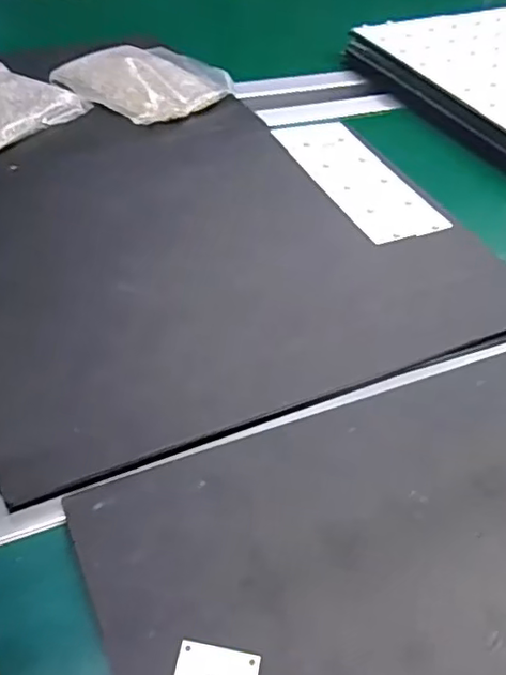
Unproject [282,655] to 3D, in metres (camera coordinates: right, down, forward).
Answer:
(0.017, 0.178, 0.348)

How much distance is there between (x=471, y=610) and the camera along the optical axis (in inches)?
14.71

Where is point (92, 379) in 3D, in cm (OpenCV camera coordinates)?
(-11.6, 3.0, 45.9)

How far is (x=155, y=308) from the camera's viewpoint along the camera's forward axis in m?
0.521

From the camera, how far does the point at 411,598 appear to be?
1.240 ft

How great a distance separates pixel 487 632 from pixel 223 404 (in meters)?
0.225

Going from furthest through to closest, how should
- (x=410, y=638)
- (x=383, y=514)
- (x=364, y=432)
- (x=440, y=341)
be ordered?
(x=440, y=341), (x=364, y=432), (x=383, y=514), (x=410, y=638)

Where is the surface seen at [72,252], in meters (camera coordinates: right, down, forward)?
(-0.155, -0.072, 0.547)

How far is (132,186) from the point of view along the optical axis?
64.4cm

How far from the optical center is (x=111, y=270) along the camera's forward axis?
1.781 feet

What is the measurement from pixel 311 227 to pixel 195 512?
1.068 feet

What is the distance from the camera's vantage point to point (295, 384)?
0.485m

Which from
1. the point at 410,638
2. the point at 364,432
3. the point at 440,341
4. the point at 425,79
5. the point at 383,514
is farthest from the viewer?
the point at 425,79

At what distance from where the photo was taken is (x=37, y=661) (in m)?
0.327

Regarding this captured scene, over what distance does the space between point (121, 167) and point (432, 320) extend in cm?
35.5

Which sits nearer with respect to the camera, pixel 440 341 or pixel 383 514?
pixel 383 514

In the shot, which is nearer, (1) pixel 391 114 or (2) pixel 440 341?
(2) pixel 440 341

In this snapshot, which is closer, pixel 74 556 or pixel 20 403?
pixel 74 556

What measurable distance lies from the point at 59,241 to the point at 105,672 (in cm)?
35.8

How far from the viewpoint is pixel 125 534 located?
38.9 centimetres

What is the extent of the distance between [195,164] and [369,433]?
0.369 m

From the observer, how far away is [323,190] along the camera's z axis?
2.203ft

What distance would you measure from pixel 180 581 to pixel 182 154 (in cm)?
47.4
